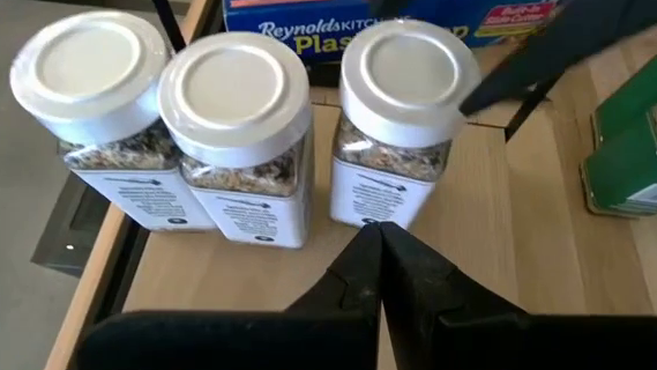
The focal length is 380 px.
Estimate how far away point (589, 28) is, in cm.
7.8
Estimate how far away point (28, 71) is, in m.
0.107
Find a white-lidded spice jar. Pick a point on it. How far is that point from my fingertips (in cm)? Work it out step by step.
Where the fingertips would meet: at (379, 238), depth ≈ 11.0 cm
White-lidded spice jar: at (410, 75), depth ≈ 11.5 cm
Forward = object depth − fingertip depth = 11.5 − 11.0 = 0.5 cm
Right of the fingertips ≈ 1.0 cm
Down from the fingertips ≈ -4.9 cm
Total distance = √(forward² + right² + down²) = √(0.5² + 1.0² + (-4.9)²) = 5.0 cm
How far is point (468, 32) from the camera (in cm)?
31.0
